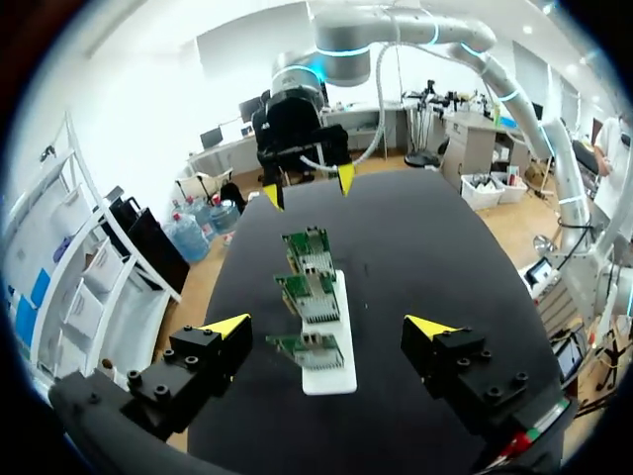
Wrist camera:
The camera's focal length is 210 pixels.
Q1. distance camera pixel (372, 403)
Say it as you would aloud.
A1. Two hundred twenty-five millimetres.

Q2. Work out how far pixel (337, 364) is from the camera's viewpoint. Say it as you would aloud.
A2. Two hundred thirty-three millimetres.

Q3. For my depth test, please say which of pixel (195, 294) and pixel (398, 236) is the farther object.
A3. Pixel (195, 294).

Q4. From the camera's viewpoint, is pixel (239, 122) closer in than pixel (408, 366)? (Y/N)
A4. N.

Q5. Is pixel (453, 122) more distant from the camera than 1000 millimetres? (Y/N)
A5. Y.

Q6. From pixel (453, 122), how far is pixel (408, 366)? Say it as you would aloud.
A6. Two thousand fifty-two millimetres.

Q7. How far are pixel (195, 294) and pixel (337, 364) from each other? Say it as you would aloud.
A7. One thousand five hundred eighty-five millimetres.

